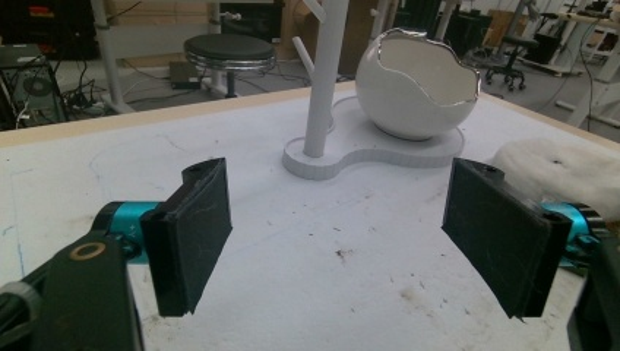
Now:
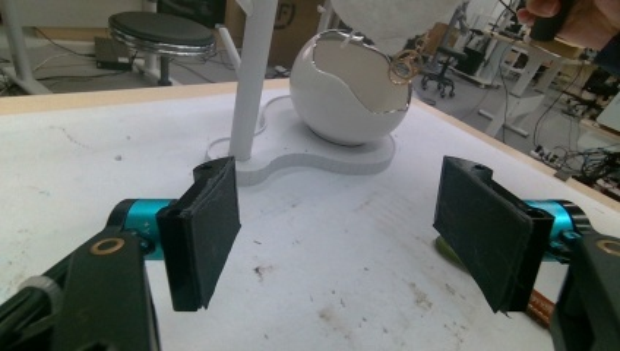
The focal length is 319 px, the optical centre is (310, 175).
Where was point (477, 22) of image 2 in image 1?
[549, 5]
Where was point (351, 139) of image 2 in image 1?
[419, 133]
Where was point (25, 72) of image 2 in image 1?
[118, 97]
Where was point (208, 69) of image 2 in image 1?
[266, 81]
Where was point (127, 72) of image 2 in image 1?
[197, 90]
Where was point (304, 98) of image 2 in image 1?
[371, 96]
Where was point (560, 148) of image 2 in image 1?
out of view
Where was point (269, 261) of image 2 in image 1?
[349, 245]
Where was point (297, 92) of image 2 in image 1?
[364, 92]
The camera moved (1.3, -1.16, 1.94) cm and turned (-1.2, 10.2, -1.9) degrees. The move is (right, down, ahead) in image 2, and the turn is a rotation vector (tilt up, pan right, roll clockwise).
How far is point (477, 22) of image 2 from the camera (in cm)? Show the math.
In image 1: (549, 5)
Lens distortion: small
With the camera's turn undone = (549, 5) rotated by (1.2, -10.2, 1.9) degrees = (477, 21)
Parallax in y = 21 − 22 = -1 px, too small to triangulate
Estimated depth ≈ 372.2 cm
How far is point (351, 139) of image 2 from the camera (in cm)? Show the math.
In image 1: (419, 133)
Lens distortion: small
With the camera's turn undone = (419, 133) rotated by (1.2, -10.2, 1.9) degrees = (360, 131)
Parallax in x = 360 − 351 = 9 px, too small to triangulate
Estimated depth ≈ 33.9 cm
